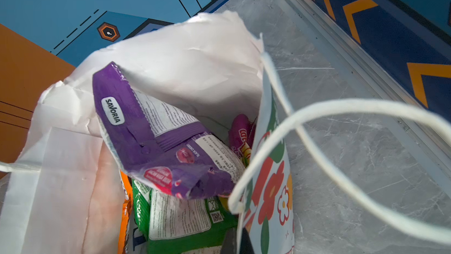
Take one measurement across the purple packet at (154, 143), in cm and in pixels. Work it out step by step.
True span: about 6.6 cm
Edges: (132, 177), (178, 108)
Apparent span = sqrt((178 - 132)^2 + (177 - 108)^2) = 83 px
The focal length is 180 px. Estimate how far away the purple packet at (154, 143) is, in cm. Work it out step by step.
Distance from the camera = focal length * true span / apparent span = 180 * 6.6 / 83 = 14.3 cm
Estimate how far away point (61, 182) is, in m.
0.153
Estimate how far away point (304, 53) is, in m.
0.376
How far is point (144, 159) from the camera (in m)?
0.130
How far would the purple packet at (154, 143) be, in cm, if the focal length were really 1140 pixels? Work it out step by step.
Distance from the camera = focal length * true span / apparent span = 1140 * 6.6 / 83 = 90.7 cm
